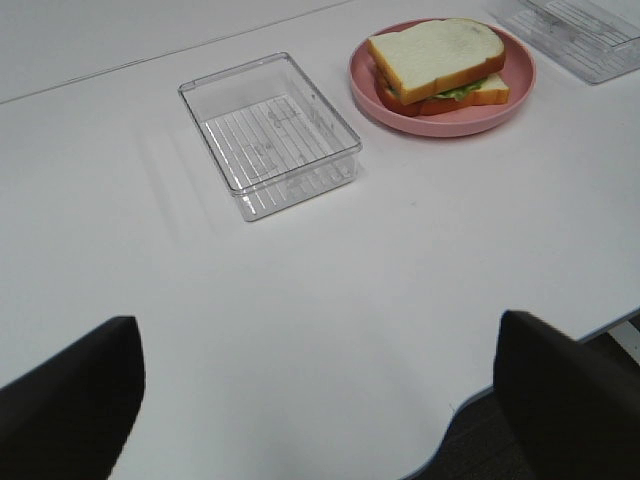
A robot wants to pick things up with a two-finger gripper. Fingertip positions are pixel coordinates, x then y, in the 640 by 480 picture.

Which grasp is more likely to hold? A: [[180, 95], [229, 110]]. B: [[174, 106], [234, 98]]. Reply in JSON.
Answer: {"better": "A", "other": "finger_hits_object"}

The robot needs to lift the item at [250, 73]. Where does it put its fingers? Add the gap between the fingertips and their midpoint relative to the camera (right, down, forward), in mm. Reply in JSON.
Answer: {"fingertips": [[307, 132], [347, 116]], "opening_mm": 49, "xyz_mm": [10, -101, 530]}

